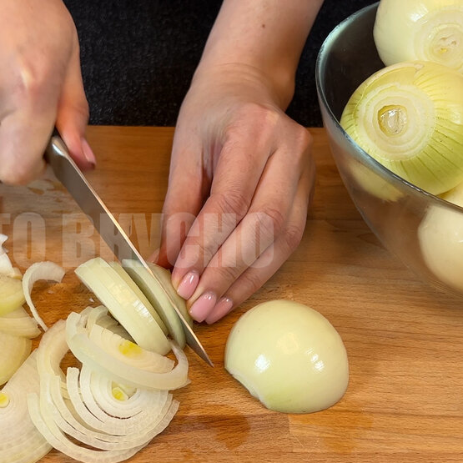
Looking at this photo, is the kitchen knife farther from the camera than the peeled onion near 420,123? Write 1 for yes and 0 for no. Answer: 1
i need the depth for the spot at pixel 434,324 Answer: Roughly 0.539 m
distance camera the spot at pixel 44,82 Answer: Roughly 0.515 m
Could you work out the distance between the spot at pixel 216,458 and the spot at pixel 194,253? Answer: Roughly 0.115 m
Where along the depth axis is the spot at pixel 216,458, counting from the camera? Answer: Roughly 0.476 m
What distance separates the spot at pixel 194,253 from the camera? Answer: Roughly 0.513 m
